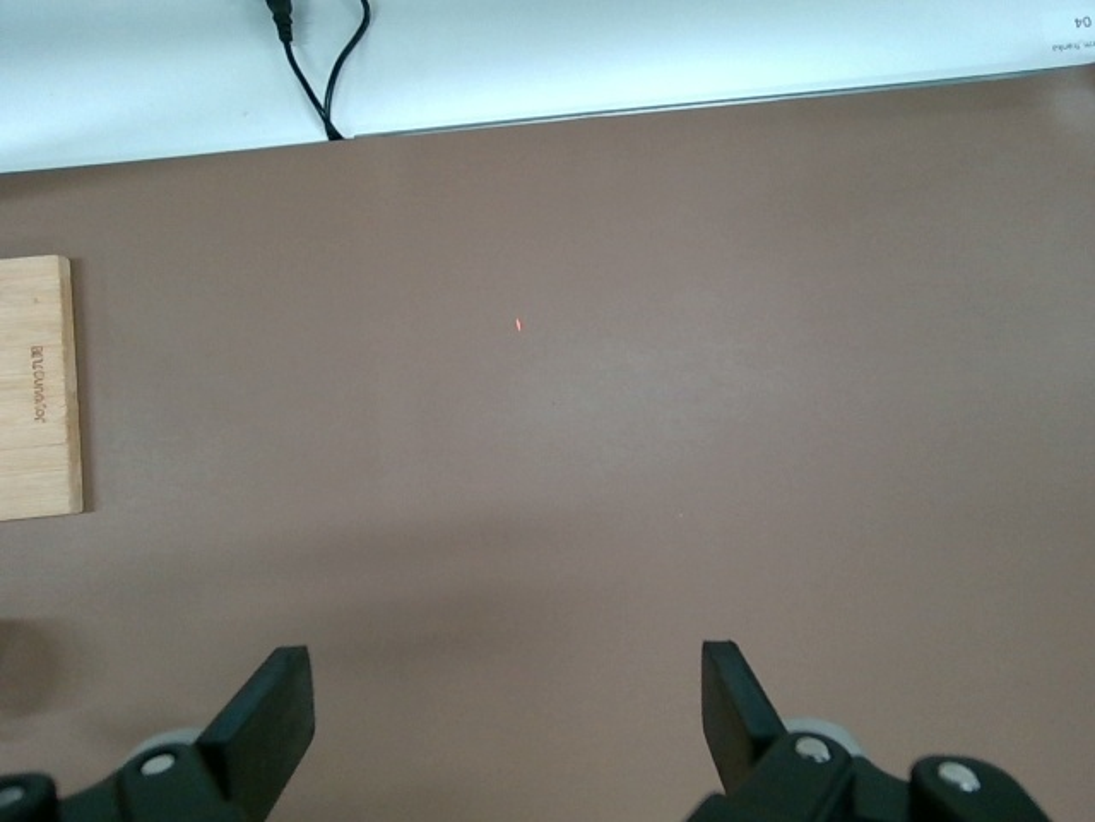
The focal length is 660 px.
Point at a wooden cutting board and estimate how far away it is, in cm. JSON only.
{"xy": [40, 415], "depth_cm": 59.1}
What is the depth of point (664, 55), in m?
0.633
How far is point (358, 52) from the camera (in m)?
0.633
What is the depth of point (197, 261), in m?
0.620
